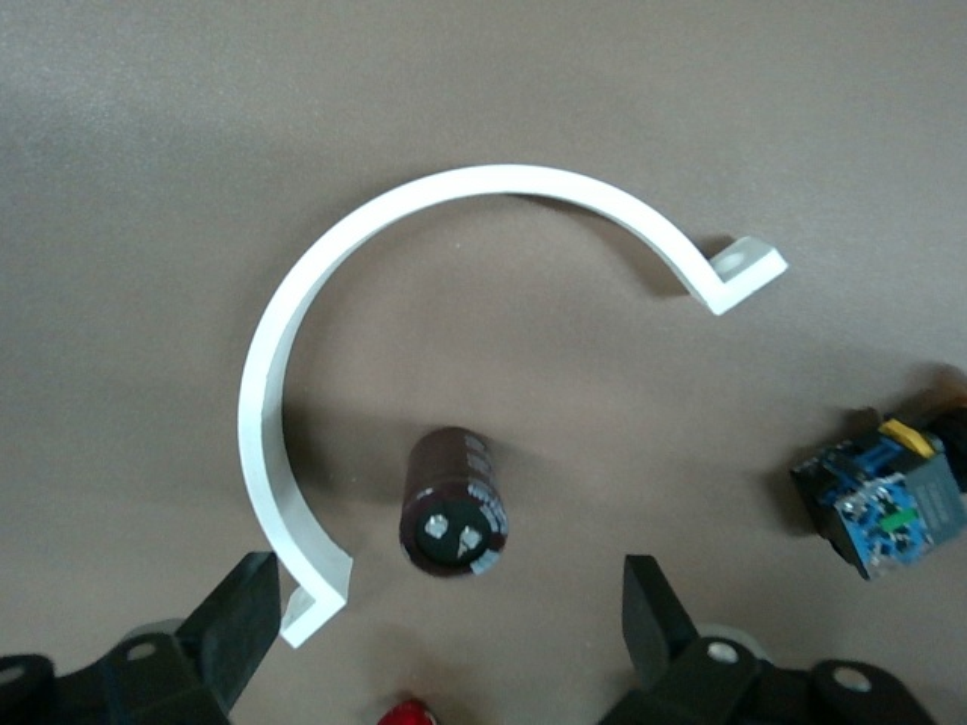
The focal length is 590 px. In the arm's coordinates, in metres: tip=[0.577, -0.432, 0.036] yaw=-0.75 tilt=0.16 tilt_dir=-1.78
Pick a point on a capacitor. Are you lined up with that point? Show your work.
Capacitor: at (451, 503)
Going straight down, the gripper lands at: (448, 515)
Error right in the picture ≈ 0.001 m
Error up in the picture ≈ 0.027 m
Picture right, in the arm's axes = (cos(yaw), sin(yaw)) = (cos(-0.75), sin(-0.75)) = (0.732, -0.682)
Picture up, in the arm's axes = (-sin(yaw), cos(yaw)) = (0.682, 0.732)
Move = error right · picture right + error up · picture up = 0.001 · (0.732, -0.682) + 0.027 · (0.682, 0.732) = (0.019, 0.019) m
Goal = tip + move = (0.577, -0.432) + (0.019, 0.019) = (0.596, -0.413) m
Length of the move = √(0.019² + 0.019²) = 0.027 m
Lined up (within 0.02 m)? 0.027 ≥ 0.02, so no
